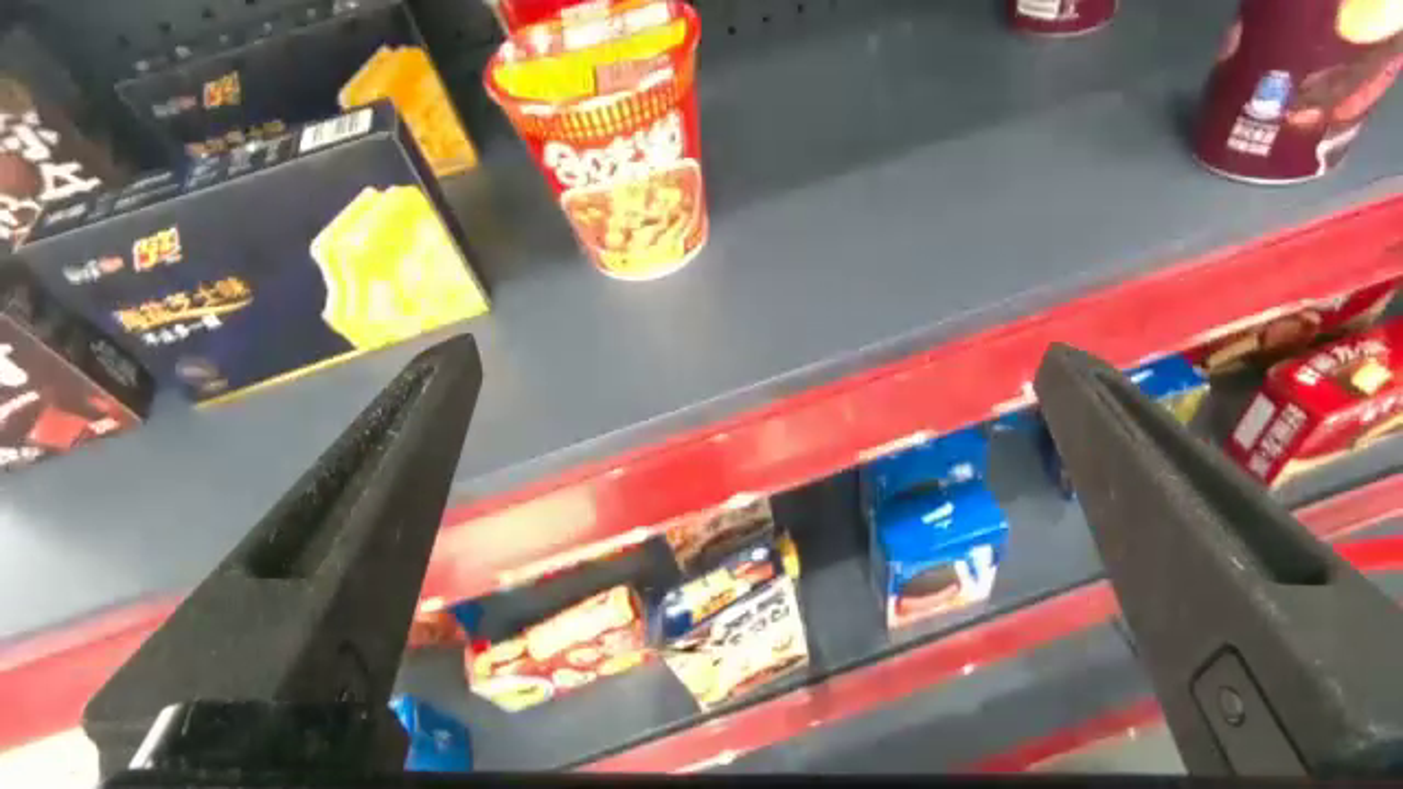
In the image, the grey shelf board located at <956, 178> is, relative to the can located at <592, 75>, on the right.
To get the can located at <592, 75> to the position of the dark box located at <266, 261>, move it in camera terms 14.6 cm left, 7.0 cm down and 2.4 cm forward.
